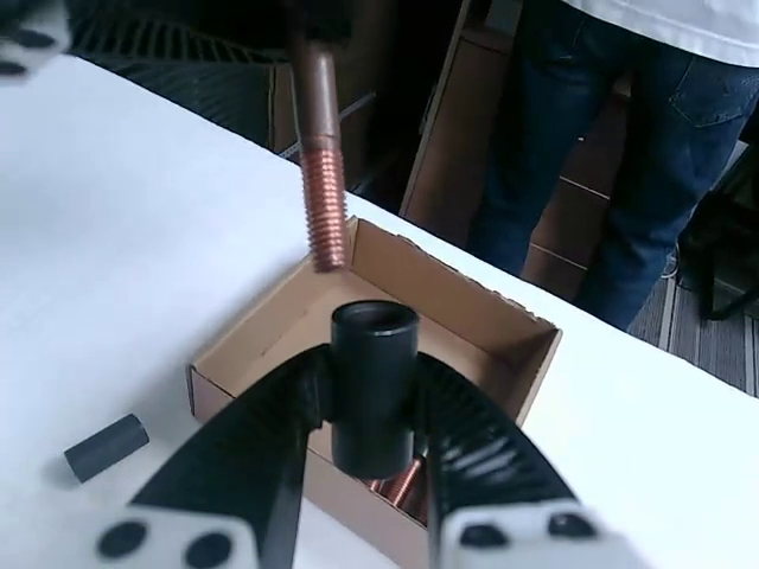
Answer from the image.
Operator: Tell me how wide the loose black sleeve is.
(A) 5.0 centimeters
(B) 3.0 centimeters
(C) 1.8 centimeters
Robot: C
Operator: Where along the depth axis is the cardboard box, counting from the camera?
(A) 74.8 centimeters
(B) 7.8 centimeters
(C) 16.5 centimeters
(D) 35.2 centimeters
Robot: D
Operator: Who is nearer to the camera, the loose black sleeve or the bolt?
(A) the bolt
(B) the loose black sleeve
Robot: A
